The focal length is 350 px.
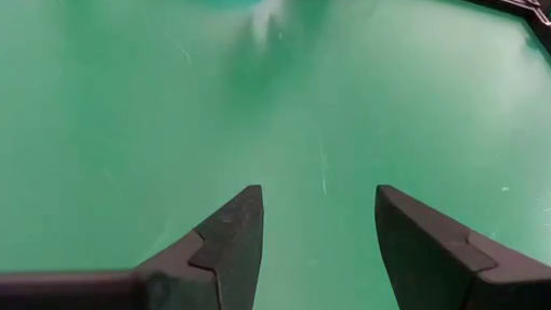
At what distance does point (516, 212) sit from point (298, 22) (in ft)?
0.944

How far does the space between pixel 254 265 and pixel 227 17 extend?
317 mm

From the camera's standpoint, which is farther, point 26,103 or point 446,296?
point 26,103

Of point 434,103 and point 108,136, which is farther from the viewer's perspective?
point 434,103

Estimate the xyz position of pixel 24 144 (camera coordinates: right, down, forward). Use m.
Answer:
(-0.162, -0.007, 0.230)

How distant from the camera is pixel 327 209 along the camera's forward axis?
0.264 metres

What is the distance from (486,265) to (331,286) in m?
0.183

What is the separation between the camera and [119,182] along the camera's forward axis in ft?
0.766

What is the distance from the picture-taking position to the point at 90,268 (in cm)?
20.1

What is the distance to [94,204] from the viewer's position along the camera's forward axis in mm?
221

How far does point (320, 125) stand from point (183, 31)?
154 millimetres

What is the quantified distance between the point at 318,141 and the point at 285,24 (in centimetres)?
15.3

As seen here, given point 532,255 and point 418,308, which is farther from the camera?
point 532,255

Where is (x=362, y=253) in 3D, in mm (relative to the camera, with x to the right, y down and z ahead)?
(62, 70, 252)

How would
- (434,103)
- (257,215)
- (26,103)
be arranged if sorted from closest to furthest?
(257,215), (26,103), (434,103)

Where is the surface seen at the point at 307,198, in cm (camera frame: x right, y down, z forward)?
(2.4, 3.3, 26.5)

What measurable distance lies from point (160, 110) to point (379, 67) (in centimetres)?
23.6

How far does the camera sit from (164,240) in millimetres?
220

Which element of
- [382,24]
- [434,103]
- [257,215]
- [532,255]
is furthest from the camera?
[382,24]

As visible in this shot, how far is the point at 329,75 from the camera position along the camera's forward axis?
0.352 metres

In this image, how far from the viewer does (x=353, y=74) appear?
14.30 inches

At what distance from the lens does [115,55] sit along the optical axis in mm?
292

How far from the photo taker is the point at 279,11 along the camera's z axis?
15.31 inches
